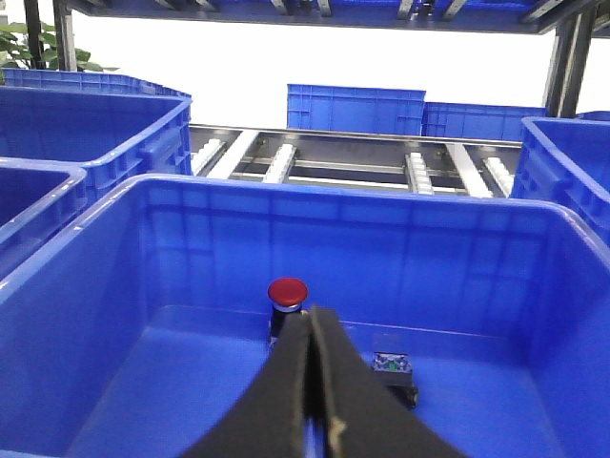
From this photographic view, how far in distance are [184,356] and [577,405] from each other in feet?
1.138

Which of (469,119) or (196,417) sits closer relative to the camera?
(196,417)

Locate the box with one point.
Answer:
(381, 191)

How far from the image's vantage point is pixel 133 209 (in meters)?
0.451

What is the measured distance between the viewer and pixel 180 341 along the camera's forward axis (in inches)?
18.98

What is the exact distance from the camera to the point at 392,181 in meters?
1.088

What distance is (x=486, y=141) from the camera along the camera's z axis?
102.8 centimetres

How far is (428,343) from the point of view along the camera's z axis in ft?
1.601

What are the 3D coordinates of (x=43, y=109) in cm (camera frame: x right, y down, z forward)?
(-43.3, -17.9, 76.8)

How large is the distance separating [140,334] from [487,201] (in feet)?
1.211

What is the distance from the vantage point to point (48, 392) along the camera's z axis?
0.338m

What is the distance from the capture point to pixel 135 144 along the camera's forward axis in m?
0.555

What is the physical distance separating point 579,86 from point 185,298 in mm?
1236

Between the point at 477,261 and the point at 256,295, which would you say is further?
the point at 256,295

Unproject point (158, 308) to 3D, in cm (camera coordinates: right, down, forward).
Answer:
(-16.6, 9.9, 52.0)

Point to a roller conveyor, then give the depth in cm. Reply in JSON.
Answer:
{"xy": [353, 157], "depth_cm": 109.0}

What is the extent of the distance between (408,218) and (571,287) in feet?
0.482

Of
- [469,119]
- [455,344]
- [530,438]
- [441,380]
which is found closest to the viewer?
[530,438]

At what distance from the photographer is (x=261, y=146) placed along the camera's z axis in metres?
1.095
